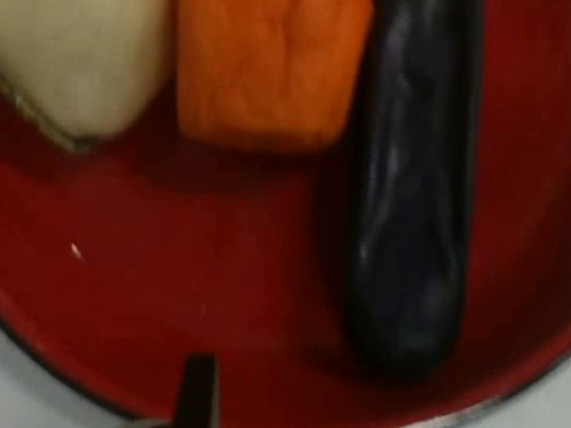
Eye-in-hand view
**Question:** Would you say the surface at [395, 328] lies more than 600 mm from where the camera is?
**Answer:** nope

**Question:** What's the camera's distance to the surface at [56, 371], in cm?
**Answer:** 25.7 cm

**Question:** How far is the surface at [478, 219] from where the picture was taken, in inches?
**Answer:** 11.0 in

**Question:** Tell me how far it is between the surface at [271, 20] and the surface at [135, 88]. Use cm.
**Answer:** 4.8 cm

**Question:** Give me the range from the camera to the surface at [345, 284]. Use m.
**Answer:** 0.256 m

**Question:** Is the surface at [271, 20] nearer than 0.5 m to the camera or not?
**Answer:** yep

